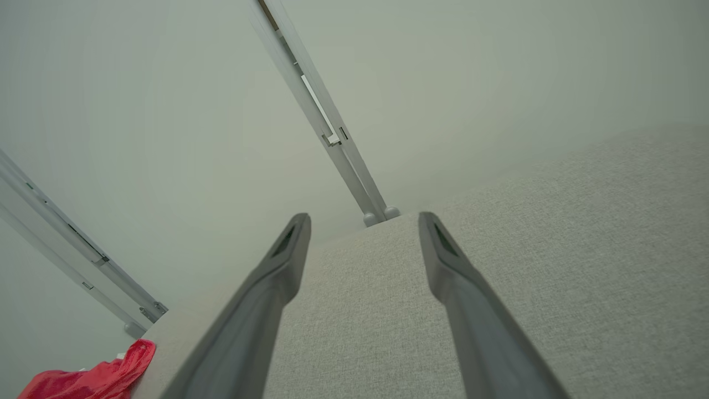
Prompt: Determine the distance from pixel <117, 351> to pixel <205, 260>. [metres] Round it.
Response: roughly 0.46 metres

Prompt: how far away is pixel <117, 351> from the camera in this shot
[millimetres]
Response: roughly 951 millimetres

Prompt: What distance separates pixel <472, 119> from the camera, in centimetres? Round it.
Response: roughly 65 centimetres

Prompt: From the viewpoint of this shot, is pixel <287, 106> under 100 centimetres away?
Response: yes

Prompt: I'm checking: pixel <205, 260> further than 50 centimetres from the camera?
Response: yes

